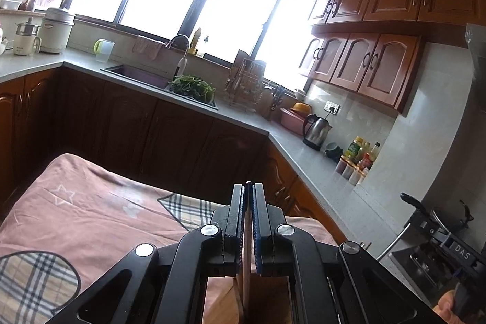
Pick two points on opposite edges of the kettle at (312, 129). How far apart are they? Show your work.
Physical size ≈ 19.4 cm
Edges: (303, 124), (326, 137)
Size in pixels = √((326 − 303)² + (137 − 124)²) = 26 px
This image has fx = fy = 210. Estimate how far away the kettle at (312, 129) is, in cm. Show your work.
Depth = focal length × physical size / size in pixels = 210 × 19.4 / 26 = 156.7 cm
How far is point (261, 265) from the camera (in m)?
0.066
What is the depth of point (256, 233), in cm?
7.9
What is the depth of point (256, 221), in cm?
8.6
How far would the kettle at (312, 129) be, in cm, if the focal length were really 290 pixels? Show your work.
Depth = focal length × physical size / size in pixels = 290 × 19.4 / 26 = 216.4 cm
